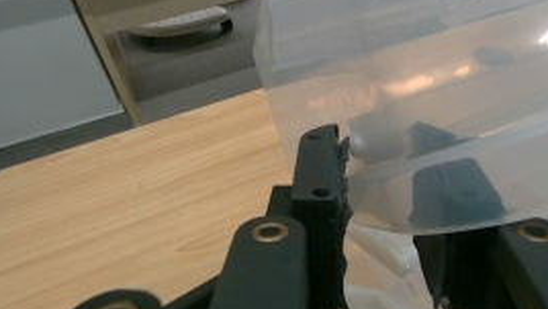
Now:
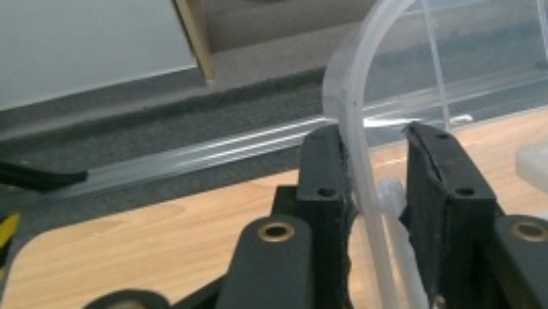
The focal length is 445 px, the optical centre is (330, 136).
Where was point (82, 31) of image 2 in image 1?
[6, 85]
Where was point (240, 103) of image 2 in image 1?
hidden
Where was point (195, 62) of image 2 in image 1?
[121, 107]
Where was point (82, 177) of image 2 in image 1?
hidden
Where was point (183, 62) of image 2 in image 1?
[109, 108]
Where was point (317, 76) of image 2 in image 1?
hidden
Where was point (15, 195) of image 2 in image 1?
out of view
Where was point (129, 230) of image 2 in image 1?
[76, 157]
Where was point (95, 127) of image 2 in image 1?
hidden
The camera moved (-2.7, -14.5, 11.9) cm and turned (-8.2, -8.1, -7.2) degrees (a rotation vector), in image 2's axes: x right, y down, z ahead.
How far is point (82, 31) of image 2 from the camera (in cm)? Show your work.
Match in image 1: (6, 85)
Lens distortion: small
Without the rotation = (6, 85) rotated by (8.2, 8.1, 7.2) degrees = (97, -8)
Parallax in y = -8 - 31 = -39 px
Pixels from centre = -8 - 136 = -144 px
Depth = (focal length * move down - pixels from centre * move ahead) / parallax = (445 * (-14.5) - (-144) * 11.9) / (-39) = (-6452.5 - (-1713.6)) / (-39) = -4738.9 / (-39) = 121.5 cm
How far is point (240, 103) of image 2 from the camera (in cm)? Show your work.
Match in image 1: hidden, so can't triangulate
Estimated depth: about 133.3 cm
